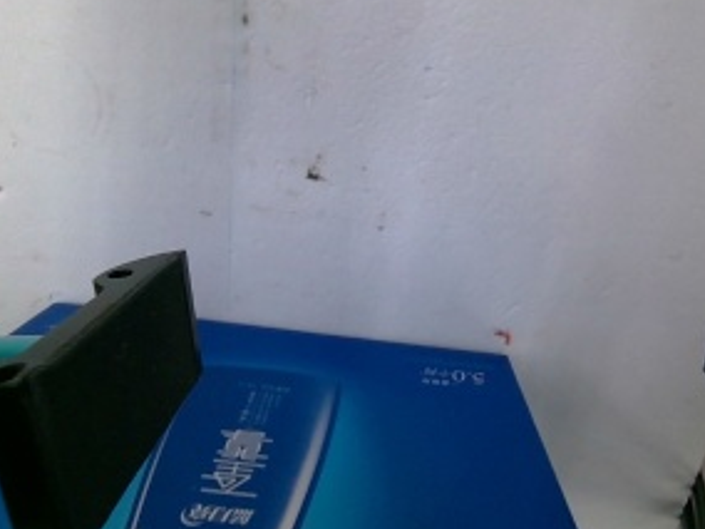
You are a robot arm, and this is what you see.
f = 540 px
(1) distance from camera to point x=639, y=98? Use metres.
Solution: Looking through the camera, point x=639, y=98 is about 0.249 metres away.
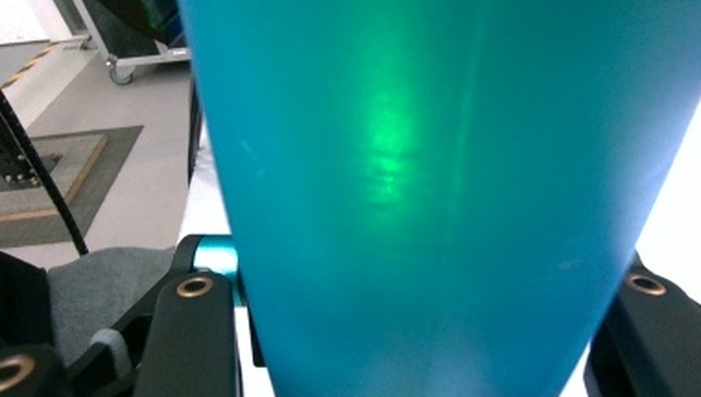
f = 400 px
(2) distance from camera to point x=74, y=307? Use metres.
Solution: Looking through the camera, point x=74, y=307 is about 0.324 metres away.
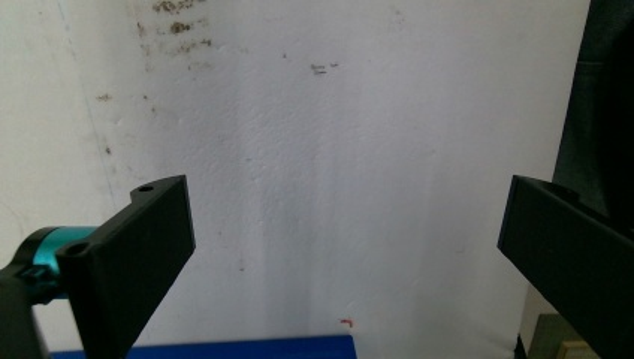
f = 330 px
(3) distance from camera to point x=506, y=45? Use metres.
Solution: Looking through the camera, point x=506, y=45 is about 0.196 metres away.
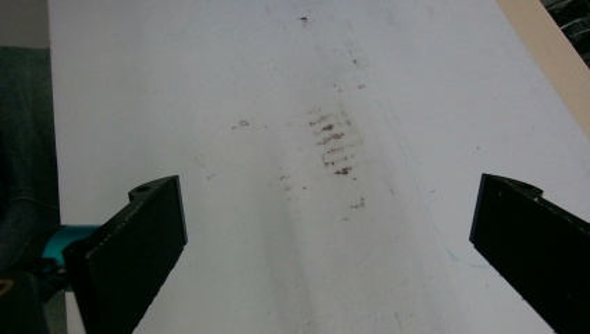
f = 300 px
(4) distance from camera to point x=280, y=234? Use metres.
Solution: Looking through the camera, point x=280, y=234 is about 0.255 metres away.
